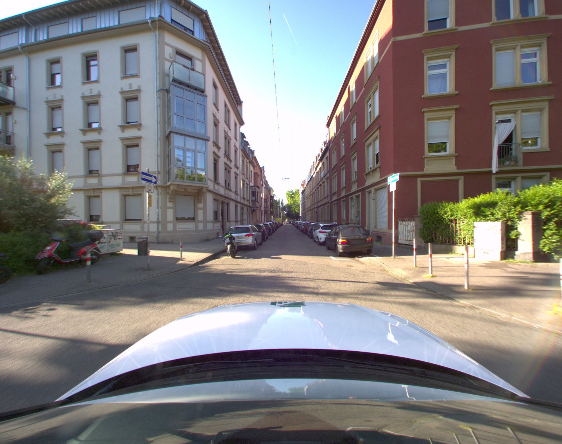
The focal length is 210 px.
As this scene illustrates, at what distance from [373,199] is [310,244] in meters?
5.29

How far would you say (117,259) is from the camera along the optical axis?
8.35m

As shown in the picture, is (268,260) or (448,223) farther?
(448,223)

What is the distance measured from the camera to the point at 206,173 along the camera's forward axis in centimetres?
1469

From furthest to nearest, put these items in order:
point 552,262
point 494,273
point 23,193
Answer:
point 23,193
point 552,262
point 494,273

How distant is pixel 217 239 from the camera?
17.4 m

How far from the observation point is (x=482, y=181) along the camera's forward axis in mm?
10884

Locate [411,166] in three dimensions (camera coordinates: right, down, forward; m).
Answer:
(6.87, -2.93, 11.44)

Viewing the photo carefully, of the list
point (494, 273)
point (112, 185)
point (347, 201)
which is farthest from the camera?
point (347, 201)

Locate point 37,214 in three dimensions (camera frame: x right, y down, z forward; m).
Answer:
(-9.05, -0.21, 7.70)

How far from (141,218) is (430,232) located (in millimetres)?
17495

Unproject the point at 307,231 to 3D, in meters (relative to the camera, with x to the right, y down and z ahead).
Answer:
(2.59, 1.27, 24.45)

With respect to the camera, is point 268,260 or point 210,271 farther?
point 268,260

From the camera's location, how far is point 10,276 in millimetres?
5633

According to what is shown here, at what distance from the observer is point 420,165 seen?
11.4m

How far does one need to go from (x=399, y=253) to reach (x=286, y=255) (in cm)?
506

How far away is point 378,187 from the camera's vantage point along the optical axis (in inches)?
540

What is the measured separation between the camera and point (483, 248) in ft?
25.0

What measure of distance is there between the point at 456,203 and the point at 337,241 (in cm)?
535

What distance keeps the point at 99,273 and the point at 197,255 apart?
11.7 feet

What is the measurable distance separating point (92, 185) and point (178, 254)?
1089 cm

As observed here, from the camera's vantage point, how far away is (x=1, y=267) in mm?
5375

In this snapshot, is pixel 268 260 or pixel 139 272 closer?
pixel 139 272
